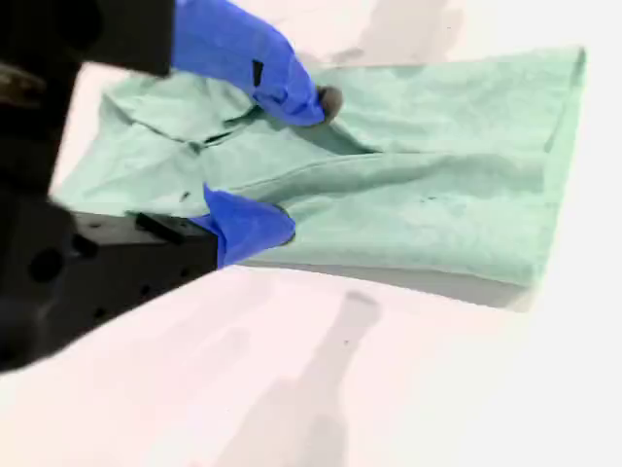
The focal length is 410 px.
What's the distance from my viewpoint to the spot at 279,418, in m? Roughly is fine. 0.17 m.
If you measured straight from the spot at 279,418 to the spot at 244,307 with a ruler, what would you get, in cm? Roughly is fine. 6 cm.
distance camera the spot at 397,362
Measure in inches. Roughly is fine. 6 in.
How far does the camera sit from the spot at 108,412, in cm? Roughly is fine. 19 cm.
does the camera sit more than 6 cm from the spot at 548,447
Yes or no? Yes.
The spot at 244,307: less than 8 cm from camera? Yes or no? No.
